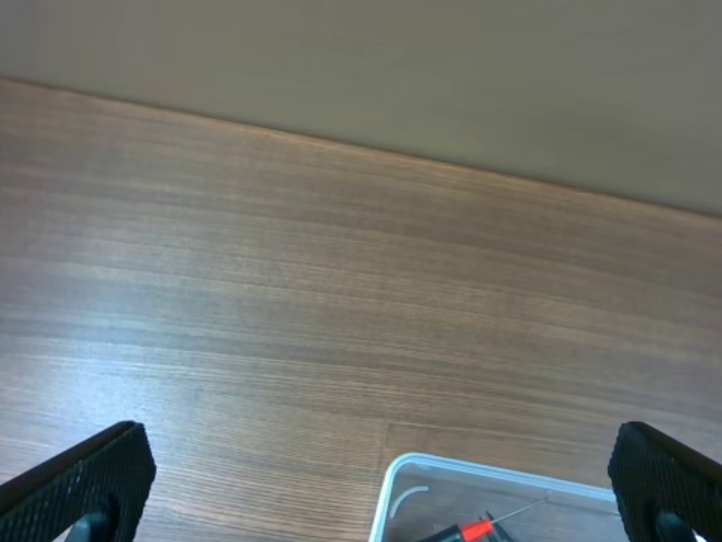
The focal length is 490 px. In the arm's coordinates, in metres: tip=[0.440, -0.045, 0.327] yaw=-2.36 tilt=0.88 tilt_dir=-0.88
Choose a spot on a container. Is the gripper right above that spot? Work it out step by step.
Container: at (442, 502)
Spot straight below the gripper: (338, 477)
Offset right in the picture: about 0.087 m
Offset up in the picture: about -0.019 m
Picture right, in the arm's axes = (cos(yaw), sin(yaw)) = (cos(-2.36), sin(-2.36)) = (-0.710, -0.704)
Picture up, in the arm's axes = (-sin(yaw), cos(yaw)) = (0.704, -0.710)
Move = offset right * picture right + offset up * picture up = 0.087 * (-0.710, -0.704) + (-0.019) * (0.704, -0.710) = (-0.075, -0.048) m
New position = tip + move = (0.440, -0.045) + (-0.075, -0.048) = (0.365, -0.093) m
Distance to move = sqrt((-0.075)^2 + (-0.048)^2) = 0.089 m
Lined up (within 0.02 m)? 0.089 >= 0.02, so no
